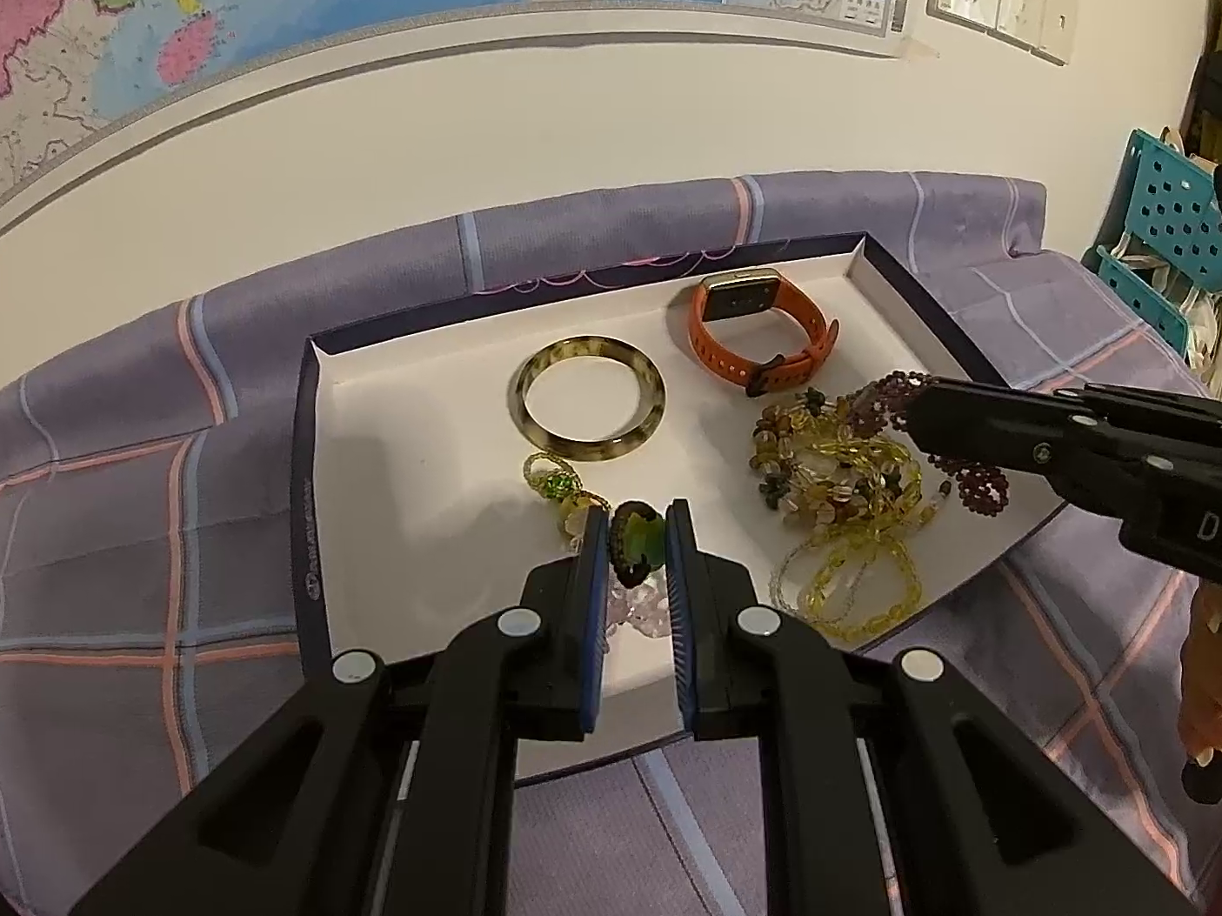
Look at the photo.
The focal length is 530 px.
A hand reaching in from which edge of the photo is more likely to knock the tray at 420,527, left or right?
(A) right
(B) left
(B) left

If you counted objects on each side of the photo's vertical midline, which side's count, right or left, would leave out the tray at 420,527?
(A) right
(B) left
(A) right

